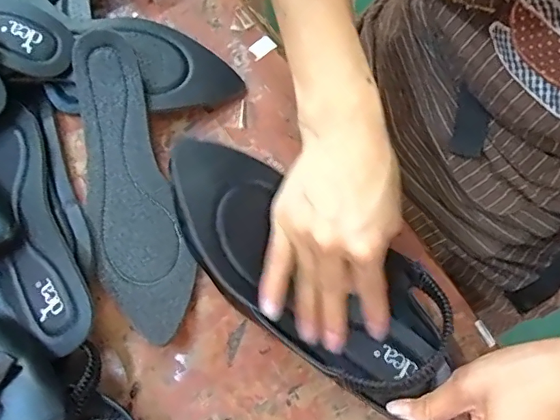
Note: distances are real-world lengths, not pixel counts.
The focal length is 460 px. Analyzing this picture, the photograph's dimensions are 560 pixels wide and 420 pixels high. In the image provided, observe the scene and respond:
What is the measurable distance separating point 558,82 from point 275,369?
0.259 meters

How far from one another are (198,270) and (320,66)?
17.5 centimetres

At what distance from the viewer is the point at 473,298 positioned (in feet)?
1.402

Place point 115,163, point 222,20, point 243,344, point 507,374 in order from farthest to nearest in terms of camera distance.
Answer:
point 222,20, point 115,163, point 243,344, point 507,374

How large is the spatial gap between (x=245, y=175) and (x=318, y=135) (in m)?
0.060

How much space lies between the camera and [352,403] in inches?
12.86

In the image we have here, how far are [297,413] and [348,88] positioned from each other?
22.6 cm

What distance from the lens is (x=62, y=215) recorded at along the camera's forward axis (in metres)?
0.362

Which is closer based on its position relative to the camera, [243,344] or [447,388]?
[447,388]

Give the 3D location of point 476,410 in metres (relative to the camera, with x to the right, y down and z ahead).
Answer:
(0.119, 0.122, 0.279)

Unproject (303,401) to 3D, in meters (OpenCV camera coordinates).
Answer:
(0.017, 0.137, 0.328)

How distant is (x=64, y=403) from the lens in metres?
0.288

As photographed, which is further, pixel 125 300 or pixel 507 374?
pixel 125 300

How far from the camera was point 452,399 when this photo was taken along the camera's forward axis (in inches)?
11.36

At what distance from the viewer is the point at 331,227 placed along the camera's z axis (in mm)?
280

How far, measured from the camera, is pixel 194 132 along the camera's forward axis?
400mm

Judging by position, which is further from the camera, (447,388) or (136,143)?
(136,143)

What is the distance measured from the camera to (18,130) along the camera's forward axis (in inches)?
15.04

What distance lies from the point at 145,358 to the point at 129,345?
0.017m

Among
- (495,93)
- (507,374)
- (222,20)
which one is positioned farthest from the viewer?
(222,20)

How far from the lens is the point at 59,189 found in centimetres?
37.2

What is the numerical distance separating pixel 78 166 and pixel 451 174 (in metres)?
0.314

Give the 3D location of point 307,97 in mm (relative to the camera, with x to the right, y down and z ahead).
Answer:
(18, -74, 301)
